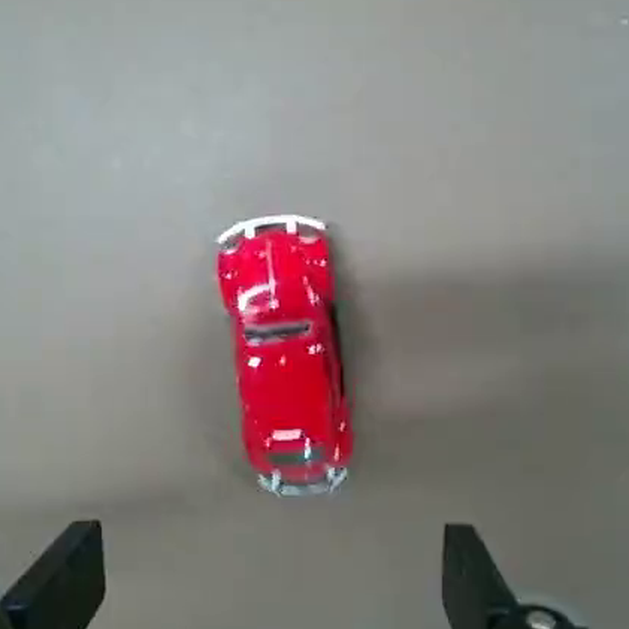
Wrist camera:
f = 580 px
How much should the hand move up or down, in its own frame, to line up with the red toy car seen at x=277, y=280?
6.6 centimeters up
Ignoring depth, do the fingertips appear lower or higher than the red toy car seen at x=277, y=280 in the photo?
lower
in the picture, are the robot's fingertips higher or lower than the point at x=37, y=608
higher
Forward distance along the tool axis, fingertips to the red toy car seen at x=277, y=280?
6.3 centimeters
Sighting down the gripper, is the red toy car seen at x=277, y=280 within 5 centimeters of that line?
no
